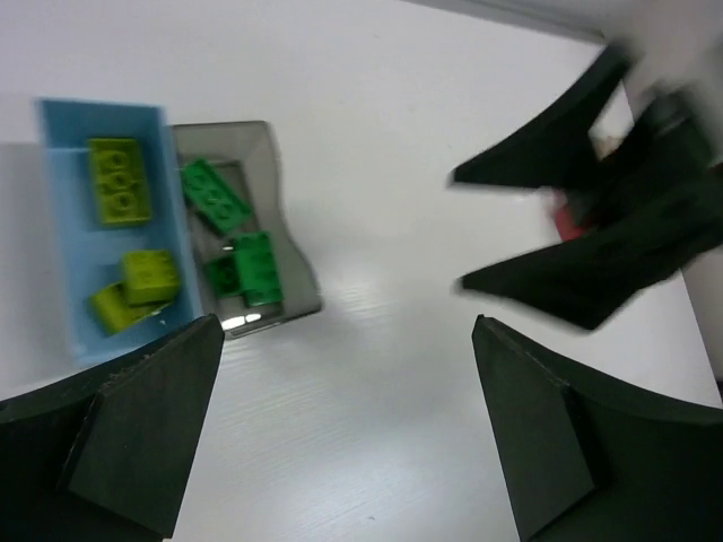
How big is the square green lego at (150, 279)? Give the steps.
True size ≈ 3.7 cm
Edges: (147, 250), (154, 302)
Apparent size = √((154 - 147)² + (302 - 250)²) = 52 px
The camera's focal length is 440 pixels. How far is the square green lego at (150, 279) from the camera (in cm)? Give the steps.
Depth = focal length × true size / apparent size = 440 × 3.7 / 52 = 31.3 cm
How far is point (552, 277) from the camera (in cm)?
21.9
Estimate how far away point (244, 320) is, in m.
0.376
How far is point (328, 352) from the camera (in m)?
0.411
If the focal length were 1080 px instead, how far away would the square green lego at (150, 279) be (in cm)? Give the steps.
Depth = focal length × true size / apparent size = 1080 × 3.7 / 52 = 76.8 cm
